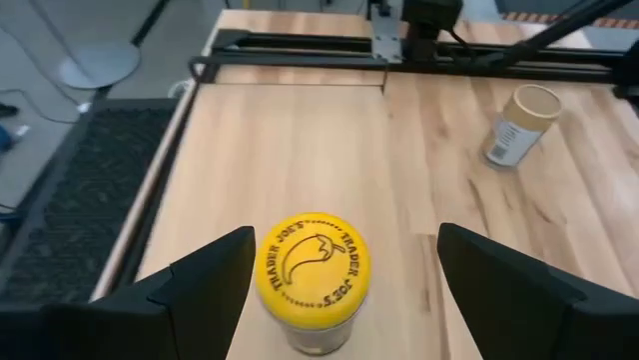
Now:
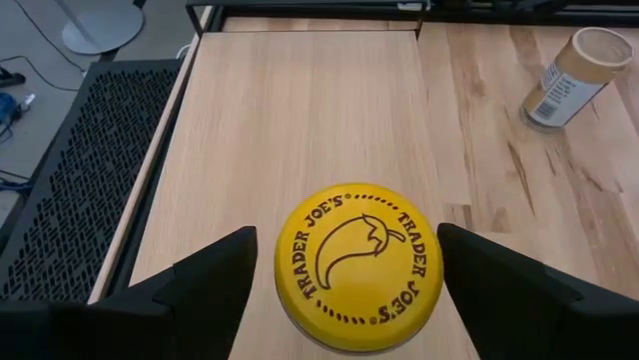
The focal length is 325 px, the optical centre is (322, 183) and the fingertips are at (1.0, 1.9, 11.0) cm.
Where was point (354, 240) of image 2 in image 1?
[309, 251]
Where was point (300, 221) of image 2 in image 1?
[273, 238]
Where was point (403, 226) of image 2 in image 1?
[344, 242]
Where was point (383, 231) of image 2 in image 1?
[330, 245]
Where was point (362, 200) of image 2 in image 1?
[317, 224]
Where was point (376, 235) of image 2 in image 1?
[325, 248]
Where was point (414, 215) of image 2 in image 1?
[353, 234]
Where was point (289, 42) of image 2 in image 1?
[275, 95]
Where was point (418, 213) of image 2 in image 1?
[356, 233]
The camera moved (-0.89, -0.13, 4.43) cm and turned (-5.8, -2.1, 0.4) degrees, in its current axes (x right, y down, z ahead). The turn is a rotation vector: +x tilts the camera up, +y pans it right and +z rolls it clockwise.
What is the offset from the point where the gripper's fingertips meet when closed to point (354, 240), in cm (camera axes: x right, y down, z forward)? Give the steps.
Match in image 1: (309, 251)
Lens distortion: small
Without the rotation = (309, 251) rotated by (5.8, 2.1, -0.4) degrees = (321, 217)
Shift in x = 321 − 354 = -33 px
Pixels from centre = 321 − 322 = -1 px
Depth = (focal length × move right − pixels from centre × move ahead) / shift = (325 × (-0.89) − (-1) × 4.43) / (-33) = (-289.25 − (-4.43)) / (-33) = -284.82 / (-33) = 8.6 cm
Right of the camera = (x − centre x) × depth / focal length = (354 − 322) × 8.6 / 325 = 0.8 cm
Down from the camera = (y − centre y) × depth / focal length = (240 − 183) × 8.6 / 325 = 1.5 cm
From the fingertips = (right, down, depth) − fingertips = (0.8, 1.5, 8.6) − (1.0, 1.9, 11.0) = (-0.2, -0.4, -2.4) cm
If I closed now, would that point be between the fingertips? maybe
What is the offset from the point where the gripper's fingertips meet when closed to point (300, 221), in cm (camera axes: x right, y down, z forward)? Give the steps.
Match in image 1: (273, 238)
Lens distortion: small
Without the rotation = (273, 238) rotated by (5.8, 2.1, -0.4) degrees = (286, 205)
Shift in y = 205 − 221 = -16 px
Pixels from centre = 205 − 183 = 22 px
Depth = (focal length × move down − pixels from centre × move ahead) / shift = (325 × (-0.13) − 22 × 4.43) / (-16) = (-42.25 − 97.46) / (-16) = -139.71 / (-16) = 8.7 cm
Right of the camera = (x − centre x) × depth / focal length = (300 − 322) × 8.7 / 325 = -0.6 cm
Down from the camera = (y − centre y) × depth / focal length = (221 − 183) × 8.7 / 325 = 1.0 cm
From the fingertips = (right, down, depth) − fingertips = (-0.6, 1.0, 8.7) − (1.0, 1.9, 11.0) = (-1.6, -0.9, -2.3) cm
If I closed now, would that point be between the fingertips? maybe
